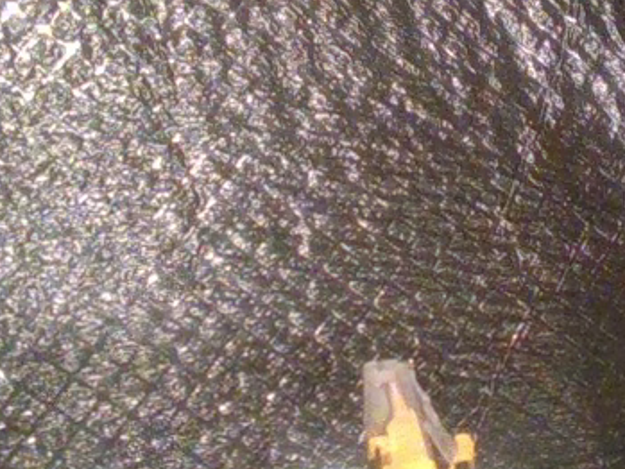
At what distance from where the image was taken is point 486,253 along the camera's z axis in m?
0.328

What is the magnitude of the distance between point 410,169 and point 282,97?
0.044m

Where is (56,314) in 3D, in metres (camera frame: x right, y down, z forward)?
(-0.067, 0.021, 0.296)

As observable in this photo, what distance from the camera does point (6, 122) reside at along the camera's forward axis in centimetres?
30.6

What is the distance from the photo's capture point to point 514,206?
0.334 meters

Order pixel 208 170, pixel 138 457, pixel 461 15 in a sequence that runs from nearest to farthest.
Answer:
pixel 138 457, pixel 208 170, pixel 461 15

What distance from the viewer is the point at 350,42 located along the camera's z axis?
0.333 m

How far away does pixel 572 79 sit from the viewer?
0.348 metres

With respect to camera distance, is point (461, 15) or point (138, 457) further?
point (461, 15)

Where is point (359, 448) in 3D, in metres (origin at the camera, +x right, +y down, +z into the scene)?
(0.013, 0.060, 0.305)

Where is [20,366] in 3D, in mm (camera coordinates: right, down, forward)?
(-75, 34, 291)

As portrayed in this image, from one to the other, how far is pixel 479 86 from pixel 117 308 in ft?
0.426

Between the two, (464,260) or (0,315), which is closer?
(0,315)

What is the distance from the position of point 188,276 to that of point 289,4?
88mm

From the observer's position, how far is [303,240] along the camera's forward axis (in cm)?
31.7

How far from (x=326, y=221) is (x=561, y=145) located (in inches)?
3.23

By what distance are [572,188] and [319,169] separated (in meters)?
0.082

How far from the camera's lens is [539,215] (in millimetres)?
335

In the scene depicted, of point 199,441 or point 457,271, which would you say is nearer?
point 199,441

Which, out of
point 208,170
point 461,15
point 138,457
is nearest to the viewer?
point 138,457

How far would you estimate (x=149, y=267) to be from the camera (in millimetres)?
305

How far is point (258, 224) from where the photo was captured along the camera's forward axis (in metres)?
0.315
